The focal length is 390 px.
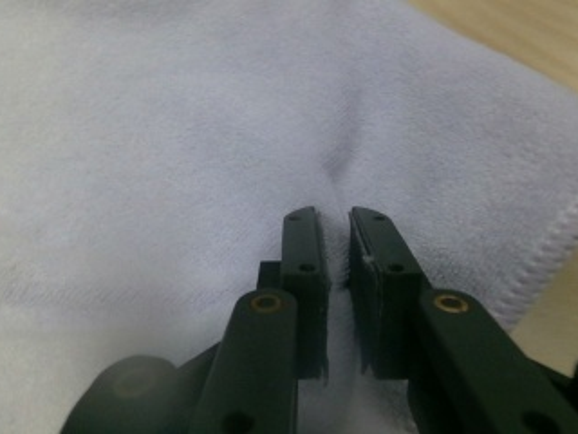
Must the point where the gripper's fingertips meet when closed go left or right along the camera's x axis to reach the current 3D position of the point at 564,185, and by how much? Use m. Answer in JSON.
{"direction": "right", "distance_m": 0.057}

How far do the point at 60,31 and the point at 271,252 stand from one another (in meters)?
0.150

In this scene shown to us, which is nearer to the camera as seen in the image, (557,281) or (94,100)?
(557,281)

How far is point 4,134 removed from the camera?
6.24 inches

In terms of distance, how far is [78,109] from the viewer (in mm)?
160

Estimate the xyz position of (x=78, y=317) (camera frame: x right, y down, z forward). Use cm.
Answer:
(-5.7, 2.7, 10.7)

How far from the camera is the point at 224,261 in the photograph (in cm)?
11.0

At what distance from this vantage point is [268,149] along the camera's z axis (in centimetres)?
12.8

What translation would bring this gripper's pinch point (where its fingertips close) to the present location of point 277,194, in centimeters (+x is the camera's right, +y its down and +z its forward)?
(-1.5, -1.3, 0.4)

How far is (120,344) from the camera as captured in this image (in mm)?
102

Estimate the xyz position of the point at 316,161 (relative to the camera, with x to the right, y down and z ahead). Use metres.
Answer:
(0.009, -0.017, 0.122)

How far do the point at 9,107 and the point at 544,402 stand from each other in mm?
202

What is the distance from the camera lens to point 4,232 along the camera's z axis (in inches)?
5.05

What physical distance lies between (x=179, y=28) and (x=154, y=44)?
1.3 cm

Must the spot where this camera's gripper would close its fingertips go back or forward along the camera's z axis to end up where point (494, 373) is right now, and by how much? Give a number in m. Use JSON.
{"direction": "back", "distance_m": 0.061}

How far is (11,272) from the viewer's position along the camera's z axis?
113 mm

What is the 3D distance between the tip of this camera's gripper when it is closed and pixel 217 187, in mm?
39

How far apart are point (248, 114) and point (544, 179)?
0.093 meters

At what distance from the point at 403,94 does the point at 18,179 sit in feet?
0.456

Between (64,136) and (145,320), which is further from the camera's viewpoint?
(64,136)

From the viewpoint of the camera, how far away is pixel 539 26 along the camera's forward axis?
0.491 ft

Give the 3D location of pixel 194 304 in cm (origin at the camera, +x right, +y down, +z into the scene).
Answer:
(-2.5, 2.4, 10.6)

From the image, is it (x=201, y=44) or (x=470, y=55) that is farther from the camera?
(x=201, y=44)

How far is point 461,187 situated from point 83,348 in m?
0.107

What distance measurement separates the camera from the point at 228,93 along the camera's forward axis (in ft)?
0.483
